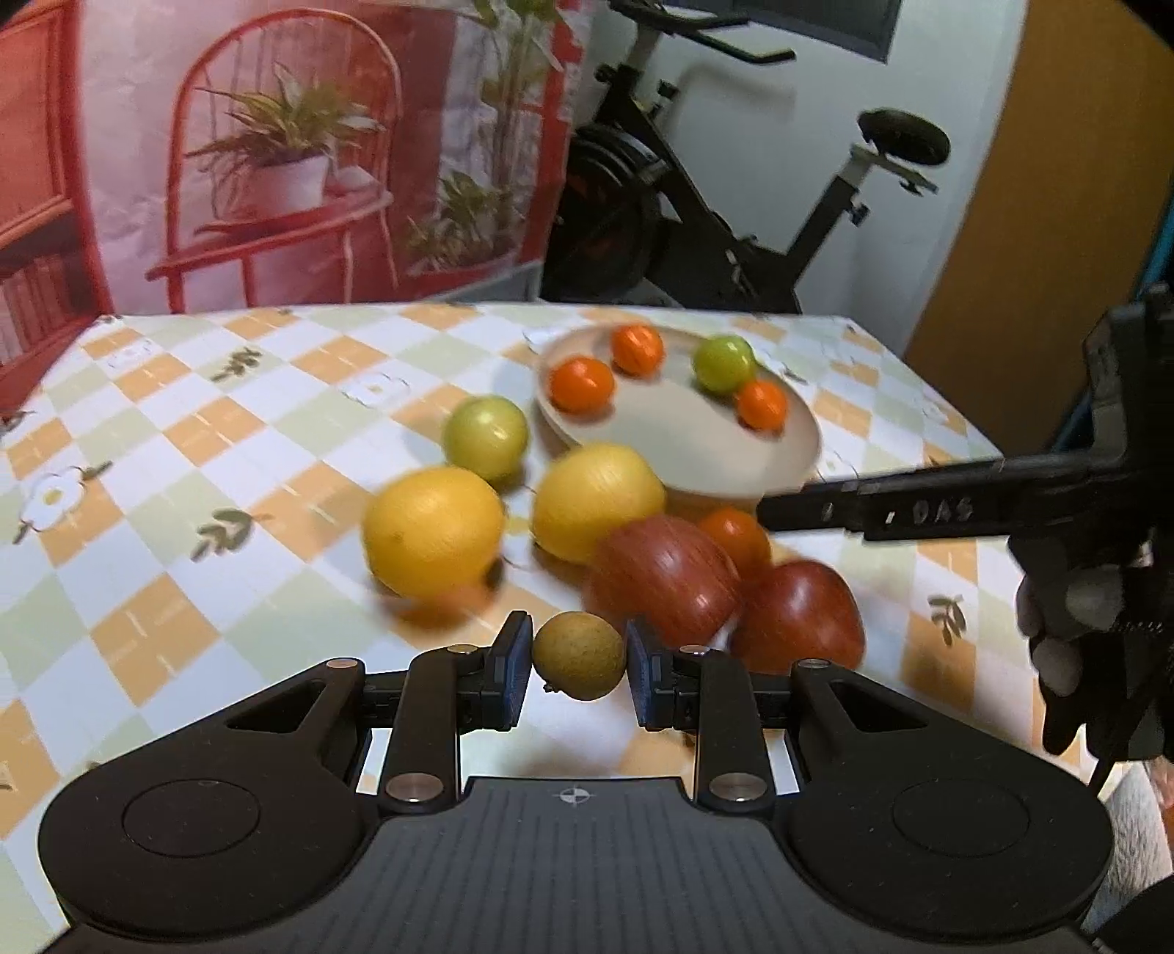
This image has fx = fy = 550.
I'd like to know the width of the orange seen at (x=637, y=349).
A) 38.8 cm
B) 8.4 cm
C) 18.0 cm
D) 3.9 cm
D
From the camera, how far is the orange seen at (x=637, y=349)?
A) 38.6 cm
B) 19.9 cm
A
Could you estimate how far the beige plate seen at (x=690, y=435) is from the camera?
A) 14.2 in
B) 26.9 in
A
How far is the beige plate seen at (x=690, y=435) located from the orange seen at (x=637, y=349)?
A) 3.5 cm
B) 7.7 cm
B
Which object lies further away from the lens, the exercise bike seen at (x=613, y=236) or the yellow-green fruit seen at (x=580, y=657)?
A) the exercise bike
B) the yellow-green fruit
A
